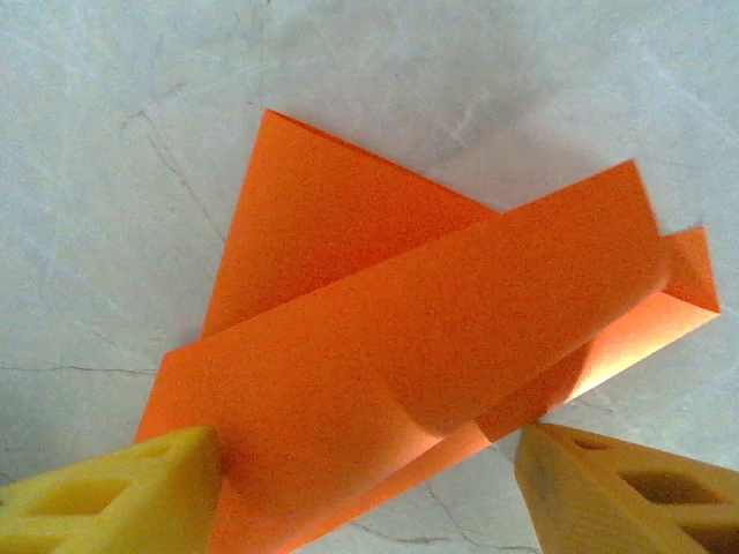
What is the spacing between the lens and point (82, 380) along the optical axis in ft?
0.386

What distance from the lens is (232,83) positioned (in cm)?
8.2

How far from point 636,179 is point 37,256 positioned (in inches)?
4.95

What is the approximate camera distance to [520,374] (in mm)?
71

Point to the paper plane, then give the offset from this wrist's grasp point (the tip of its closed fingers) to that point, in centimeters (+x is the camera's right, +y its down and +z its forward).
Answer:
[381, 347], offset (0.1, -2.3, -1.6)

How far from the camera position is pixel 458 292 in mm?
72

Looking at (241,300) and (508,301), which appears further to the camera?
(241,300)

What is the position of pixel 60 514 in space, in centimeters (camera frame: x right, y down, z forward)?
(-4.5, 3.5, 6.7)

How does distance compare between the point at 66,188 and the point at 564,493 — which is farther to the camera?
the point at 66,188

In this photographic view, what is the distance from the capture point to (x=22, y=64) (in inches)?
3.57

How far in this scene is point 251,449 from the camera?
0.294ft

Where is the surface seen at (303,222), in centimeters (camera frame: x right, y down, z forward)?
(-1.1, -1.0, 8.3)

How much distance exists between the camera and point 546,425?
3.41 inches

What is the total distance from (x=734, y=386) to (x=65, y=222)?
0.451ft

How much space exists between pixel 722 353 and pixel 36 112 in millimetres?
139

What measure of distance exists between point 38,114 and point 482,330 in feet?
0.325

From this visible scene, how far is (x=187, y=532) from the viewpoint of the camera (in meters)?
0.077
